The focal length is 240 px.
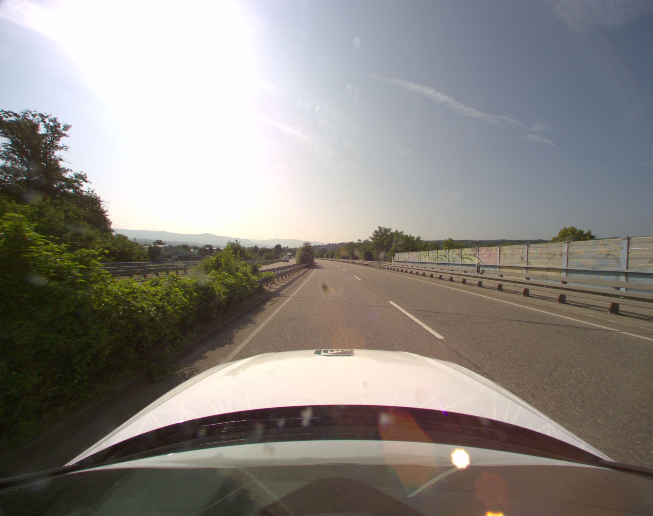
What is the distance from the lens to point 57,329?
2354 millimetres

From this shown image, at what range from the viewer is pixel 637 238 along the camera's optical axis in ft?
25.9

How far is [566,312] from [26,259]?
10055 mm

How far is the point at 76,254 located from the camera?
273 cm

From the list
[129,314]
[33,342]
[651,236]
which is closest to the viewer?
[33,342]

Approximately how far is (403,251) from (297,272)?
1926cm

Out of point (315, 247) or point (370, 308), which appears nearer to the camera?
point (370, 308)

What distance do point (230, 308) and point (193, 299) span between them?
2.57 m

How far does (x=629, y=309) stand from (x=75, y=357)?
1130 cm

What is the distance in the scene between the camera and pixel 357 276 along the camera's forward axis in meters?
18.5

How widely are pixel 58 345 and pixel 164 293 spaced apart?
5.16 ft

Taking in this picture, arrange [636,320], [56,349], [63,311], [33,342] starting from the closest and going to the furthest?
1. [33,342]
2. [56,349]
3. [63,311]
4. [636,320]

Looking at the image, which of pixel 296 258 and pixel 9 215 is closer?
pixel 9 215

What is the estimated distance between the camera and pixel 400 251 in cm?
3651

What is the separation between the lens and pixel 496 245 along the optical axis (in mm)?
14513

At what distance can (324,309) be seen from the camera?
7212mm

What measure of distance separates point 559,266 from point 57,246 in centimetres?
1488

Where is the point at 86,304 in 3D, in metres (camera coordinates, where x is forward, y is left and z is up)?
(2.63, 2.64, -0.51)

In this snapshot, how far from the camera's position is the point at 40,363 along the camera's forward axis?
2176mm

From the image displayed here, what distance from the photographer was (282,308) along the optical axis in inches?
295

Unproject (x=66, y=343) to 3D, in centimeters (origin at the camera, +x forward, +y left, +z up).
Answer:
(236, 256, -83)

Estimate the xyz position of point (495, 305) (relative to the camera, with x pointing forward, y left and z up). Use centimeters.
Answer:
(738, -497, -145)

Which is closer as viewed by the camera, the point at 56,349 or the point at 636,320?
the point at 56,349
